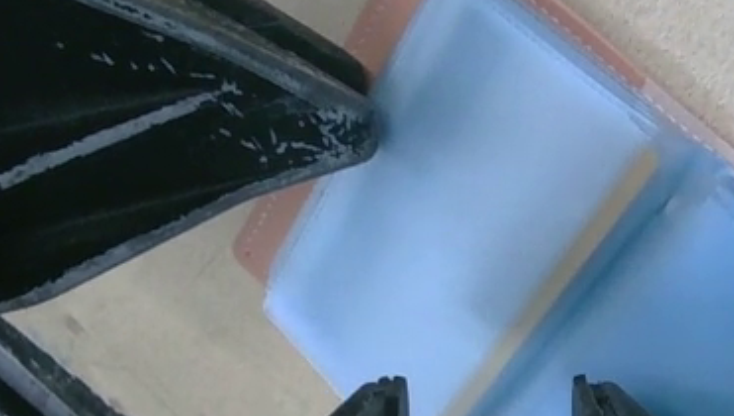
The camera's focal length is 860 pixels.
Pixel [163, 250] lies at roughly 25.9 centimeters from the camera.
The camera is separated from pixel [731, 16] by 14.7 centimeters.
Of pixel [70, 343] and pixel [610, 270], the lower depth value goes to pixel [610, 270].
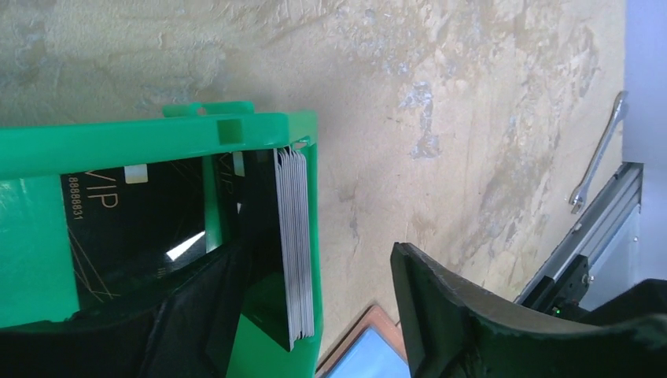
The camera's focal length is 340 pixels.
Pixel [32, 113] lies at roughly 12.6 centimeters from the camera.
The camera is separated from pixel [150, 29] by 14.1 centimeters.
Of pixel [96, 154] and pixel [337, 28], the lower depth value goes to pixel [96, 154].
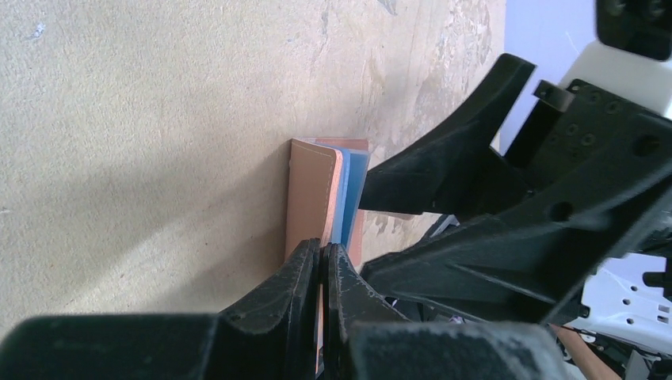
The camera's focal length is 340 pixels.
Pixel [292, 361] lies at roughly 6.6 centimeters from the camera.
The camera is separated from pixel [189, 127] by 16.0 centimeters.
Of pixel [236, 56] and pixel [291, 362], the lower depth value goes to pixel [291, 362].
